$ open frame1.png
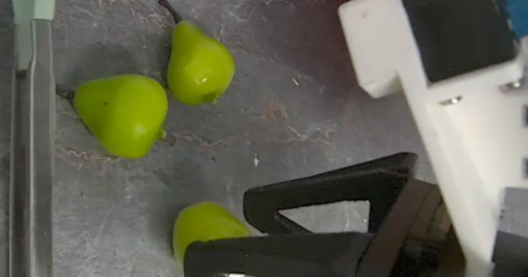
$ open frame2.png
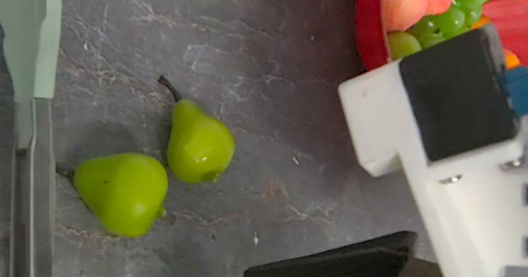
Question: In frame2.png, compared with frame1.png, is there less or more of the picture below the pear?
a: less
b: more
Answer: a: less

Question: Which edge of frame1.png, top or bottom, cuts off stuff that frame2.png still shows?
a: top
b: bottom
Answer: a: top

